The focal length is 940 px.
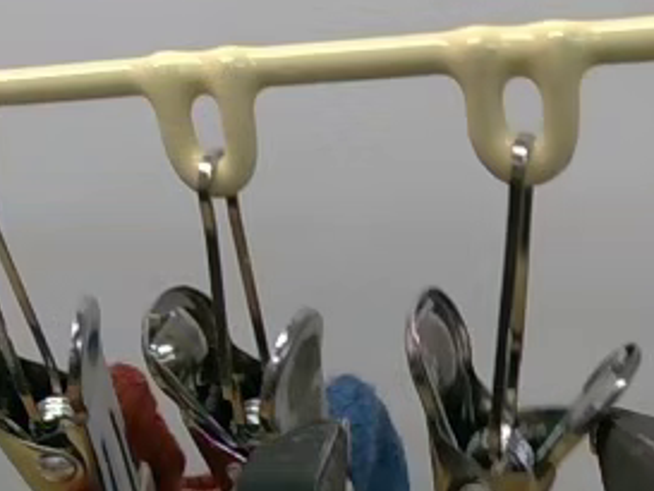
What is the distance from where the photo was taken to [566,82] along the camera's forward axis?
0.142m

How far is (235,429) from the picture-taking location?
0.541 ft

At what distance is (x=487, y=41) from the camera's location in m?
0.141

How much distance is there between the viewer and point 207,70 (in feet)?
0.540

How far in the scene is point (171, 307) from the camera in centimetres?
17.0
